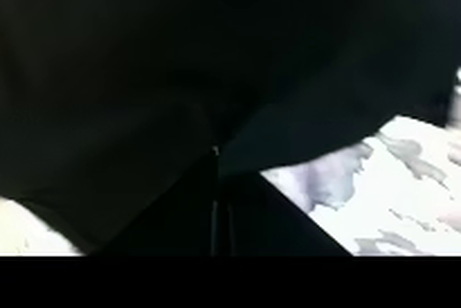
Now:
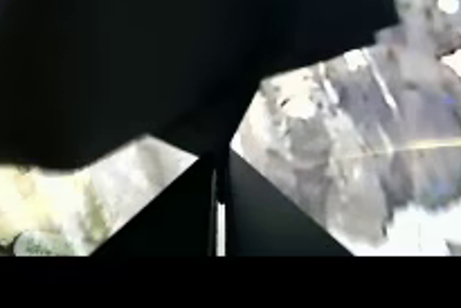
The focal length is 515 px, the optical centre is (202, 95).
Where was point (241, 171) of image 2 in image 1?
on the gripper
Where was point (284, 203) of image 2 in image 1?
on the gripper
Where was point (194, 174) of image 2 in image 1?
on the gripper
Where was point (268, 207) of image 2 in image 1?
on the gripper
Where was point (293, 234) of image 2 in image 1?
on the gripper
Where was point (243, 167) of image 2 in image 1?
on the gripper
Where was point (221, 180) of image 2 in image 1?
on the gripper
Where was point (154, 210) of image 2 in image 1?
on the gripper
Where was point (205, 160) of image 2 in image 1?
on the gripper
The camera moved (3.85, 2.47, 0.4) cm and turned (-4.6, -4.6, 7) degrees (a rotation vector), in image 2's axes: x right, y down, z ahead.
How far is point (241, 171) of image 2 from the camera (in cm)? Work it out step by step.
Match in image 1: it moves with the camera, so can't triangulate
Depth ≈ 17.4 cm
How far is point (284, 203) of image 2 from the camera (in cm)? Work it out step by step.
Match in image 1: it moves with the camera, so can't triangulate
Depth ≈ 14.9 cm
